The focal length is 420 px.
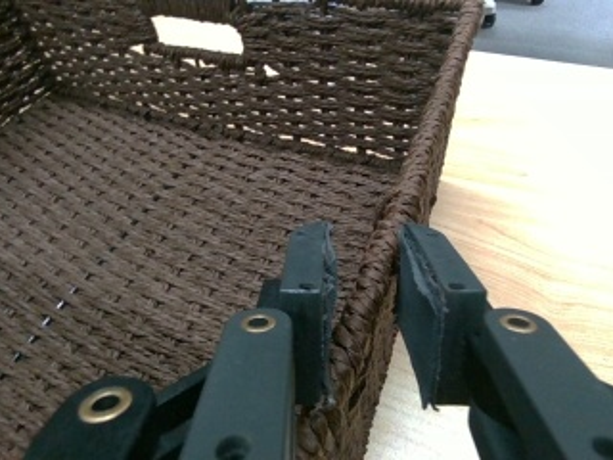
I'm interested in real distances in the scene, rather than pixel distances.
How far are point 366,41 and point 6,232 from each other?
0.254m

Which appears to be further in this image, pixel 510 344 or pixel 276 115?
pixel 276 115

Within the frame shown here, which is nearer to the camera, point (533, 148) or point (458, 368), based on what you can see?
point (458, 368)

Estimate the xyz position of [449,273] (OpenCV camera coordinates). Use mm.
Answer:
(27, 8, 78)

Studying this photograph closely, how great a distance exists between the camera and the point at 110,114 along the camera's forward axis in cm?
35.1

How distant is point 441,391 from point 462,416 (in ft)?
0.446

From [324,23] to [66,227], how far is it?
0.675ft

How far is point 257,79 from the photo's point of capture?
0.277 metres

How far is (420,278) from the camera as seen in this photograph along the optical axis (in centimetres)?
8.6

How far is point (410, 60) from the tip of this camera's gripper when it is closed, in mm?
157

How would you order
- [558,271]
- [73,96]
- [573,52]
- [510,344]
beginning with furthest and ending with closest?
[573,52]
[73,96]
[558,271]
[510,344]

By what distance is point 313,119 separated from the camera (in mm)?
279

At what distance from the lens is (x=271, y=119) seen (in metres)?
0.293

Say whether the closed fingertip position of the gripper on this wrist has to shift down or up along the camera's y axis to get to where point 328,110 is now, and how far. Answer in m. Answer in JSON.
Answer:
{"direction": "up", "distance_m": 0.084}

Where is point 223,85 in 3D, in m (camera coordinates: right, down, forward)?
(-0.058, -0.101, 0.293)

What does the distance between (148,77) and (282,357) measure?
31.2 centimetres

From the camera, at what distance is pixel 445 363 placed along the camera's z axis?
0.076 metres

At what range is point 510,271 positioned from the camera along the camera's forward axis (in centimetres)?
24.0

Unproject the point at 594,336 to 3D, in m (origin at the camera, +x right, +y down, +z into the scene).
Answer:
(0.151, 0.056, 0.208)

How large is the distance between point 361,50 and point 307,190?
0.091 m

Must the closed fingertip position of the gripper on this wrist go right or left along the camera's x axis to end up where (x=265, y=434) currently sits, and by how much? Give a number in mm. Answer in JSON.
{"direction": "left", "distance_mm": 20}

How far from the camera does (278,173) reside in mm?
288

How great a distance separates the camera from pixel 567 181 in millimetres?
283

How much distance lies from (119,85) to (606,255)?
1.203 feet

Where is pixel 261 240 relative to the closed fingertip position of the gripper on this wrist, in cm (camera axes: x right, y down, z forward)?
(-4.1, 0.0, 13.9)

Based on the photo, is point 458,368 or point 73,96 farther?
point 73,96

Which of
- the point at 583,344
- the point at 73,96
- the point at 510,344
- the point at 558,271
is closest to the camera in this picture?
the point at 510,344
